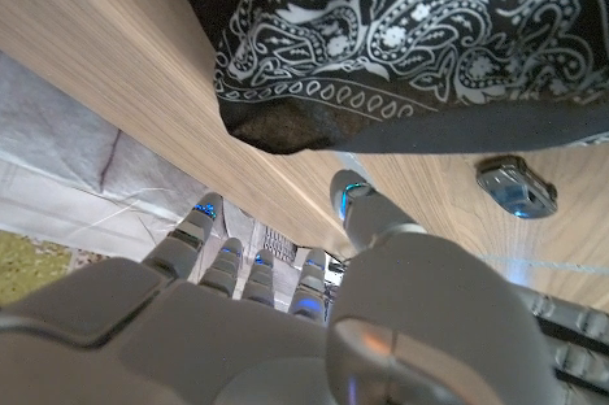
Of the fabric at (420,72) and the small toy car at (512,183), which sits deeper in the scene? Looks like the small toy car.
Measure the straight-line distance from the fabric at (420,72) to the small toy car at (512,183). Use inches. I get 4.6 inches.
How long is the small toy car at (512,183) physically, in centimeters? 6.8 centimeters, roughly.
